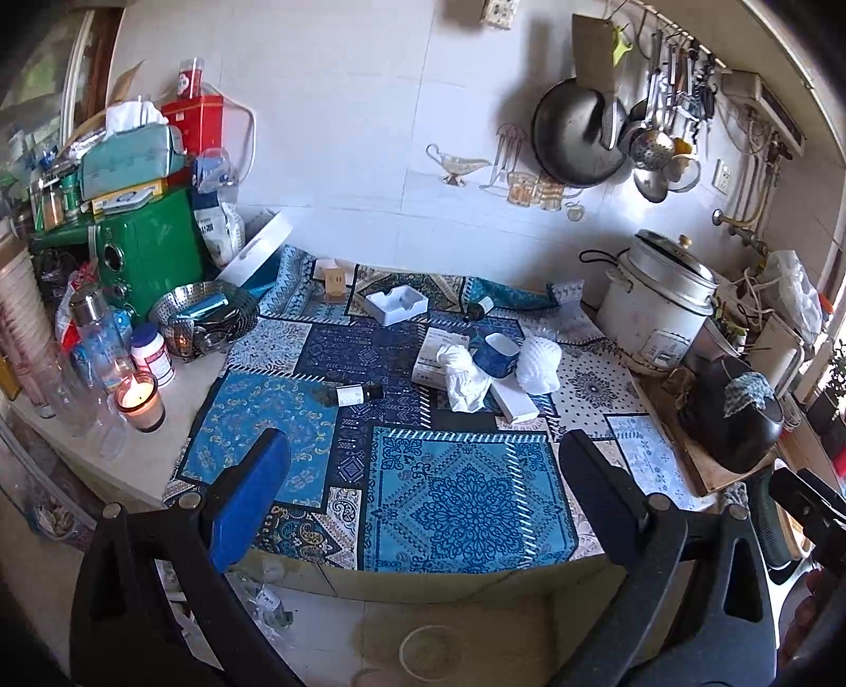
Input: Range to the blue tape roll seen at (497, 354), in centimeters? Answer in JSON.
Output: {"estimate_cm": 47.8}
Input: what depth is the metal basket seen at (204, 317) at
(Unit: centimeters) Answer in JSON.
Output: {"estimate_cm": 42.5}
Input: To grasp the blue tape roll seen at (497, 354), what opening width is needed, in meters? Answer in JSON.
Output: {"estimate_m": 0.066}
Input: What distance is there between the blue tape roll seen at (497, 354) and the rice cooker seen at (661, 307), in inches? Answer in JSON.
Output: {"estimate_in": 13.7}
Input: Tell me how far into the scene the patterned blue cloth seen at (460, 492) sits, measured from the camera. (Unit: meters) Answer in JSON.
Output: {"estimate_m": 0.350}
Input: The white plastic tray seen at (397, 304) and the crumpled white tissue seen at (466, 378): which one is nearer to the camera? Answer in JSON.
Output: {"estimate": "crumpled white tissue"}
